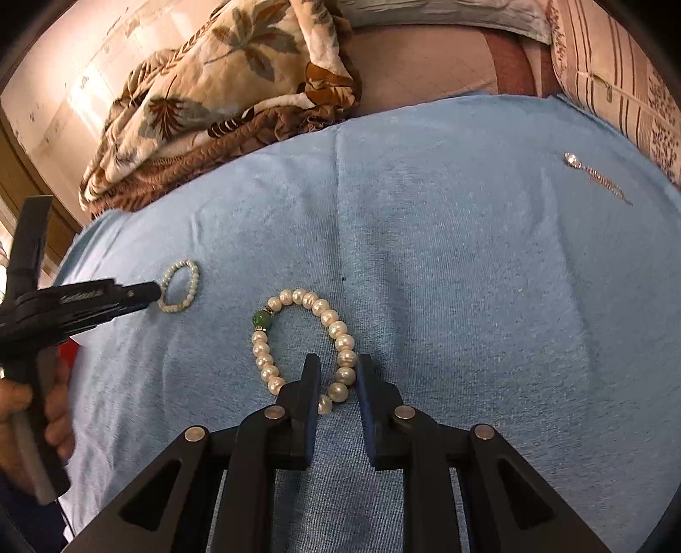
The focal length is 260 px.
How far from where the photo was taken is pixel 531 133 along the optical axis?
7.57 inches

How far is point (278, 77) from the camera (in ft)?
0.945

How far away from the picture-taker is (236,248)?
0.211 m

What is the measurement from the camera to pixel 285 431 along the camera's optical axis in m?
0.071

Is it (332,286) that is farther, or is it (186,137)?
(186,137)

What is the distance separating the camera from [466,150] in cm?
19.8

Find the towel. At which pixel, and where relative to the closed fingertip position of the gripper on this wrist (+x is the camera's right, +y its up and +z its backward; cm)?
(468,297), offset (6.8, 3.4, 0.5)

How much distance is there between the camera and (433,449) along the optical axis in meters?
0.060

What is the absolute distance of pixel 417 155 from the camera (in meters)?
0.212

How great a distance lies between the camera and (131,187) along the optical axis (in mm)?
414

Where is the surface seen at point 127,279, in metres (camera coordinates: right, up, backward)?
(-0.273, 0.019, -0.261)

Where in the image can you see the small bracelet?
(181, 287)

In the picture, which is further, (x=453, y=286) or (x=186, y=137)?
(x=186, y=137)

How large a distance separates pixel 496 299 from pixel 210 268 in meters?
0.214

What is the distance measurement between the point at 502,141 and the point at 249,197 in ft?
0.908

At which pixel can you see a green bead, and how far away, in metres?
(261, 320), 0.151 metres

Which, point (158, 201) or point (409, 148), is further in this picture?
point (158, 201)

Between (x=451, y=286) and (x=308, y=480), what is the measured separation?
121mm

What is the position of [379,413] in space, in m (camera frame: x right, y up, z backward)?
(0.014, -0.040, -0.080)

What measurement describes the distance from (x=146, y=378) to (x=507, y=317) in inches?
9.84

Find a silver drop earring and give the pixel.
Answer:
[596, 176]
